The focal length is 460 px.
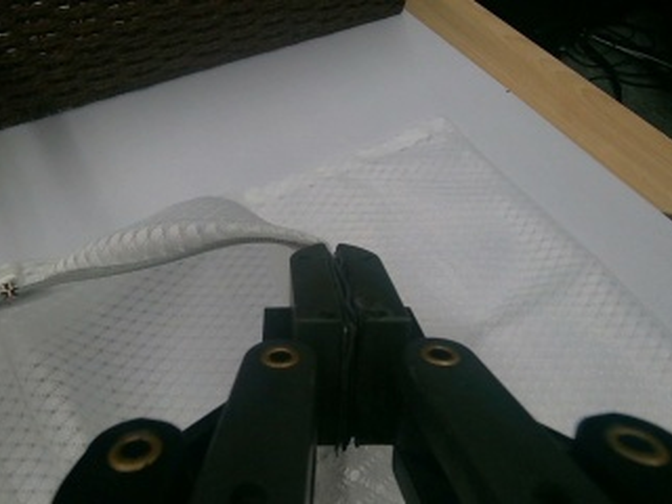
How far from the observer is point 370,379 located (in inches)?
3.20

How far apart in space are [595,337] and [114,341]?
24.7cm

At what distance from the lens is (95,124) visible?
302 mm

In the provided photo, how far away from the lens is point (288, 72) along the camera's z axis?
0.355 metres

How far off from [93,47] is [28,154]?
0.083 meters

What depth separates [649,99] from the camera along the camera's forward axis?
5.353 feet

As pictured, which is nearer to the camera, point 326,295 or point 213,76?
point 326,295

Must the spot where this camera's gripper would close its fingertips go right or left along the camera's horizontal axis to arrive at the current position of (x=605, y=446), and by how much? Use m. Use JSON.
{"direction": "right", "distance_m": 0.035}

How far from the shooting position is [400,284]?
0.850 ft

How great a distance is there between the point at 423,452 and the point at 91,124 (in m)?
0.319

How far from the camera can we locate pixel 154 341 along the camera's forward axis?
213mm

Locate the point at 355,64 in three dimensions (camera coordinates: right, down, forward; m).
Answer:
(0.015, -0.151, 0.369)

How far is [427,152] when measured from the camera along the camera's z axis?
321mm

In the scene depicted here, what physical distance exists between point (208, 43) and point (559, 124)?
28.1 cm

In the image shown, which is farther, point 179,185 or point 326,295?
point 179,185

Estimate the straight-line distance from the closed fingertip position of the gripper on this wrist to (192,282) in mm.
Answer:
133

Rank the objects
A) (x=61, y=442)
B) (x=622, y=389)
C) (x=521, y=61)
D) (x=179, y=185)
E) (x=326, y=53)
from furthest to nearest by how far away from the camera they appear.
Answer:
(x=521, y=61) → (x=326, y=53) → (x=179, y=185) → (x=622, y=389) → (x=61, y=442)

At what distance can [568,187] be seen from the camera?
31.8cm

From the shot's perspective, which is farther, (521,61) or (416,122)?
(521,61)

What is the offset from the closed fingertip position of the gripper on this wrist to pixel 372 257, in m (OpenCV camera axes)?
(0.011, -0.005, 0.000)

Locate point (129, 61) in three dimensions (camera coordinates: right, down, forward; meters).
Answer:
(-0.144, -0.133, 0.304)

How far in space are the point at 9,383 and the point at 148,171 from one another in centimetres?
14.9

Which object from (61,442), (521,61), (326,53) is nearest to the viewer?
(61,442)

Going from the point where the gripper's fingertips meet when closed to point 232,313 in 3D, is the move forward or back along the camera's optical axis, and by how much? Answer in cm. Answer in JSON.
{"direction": "forward", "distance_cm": 11.0}

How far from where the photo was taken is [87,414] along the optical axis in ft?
0.625

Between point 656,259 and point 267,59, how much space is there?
30.0 centimetres

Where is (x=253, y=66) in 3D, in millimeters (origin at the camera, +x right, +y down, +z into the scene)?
(-66, -147, 355)
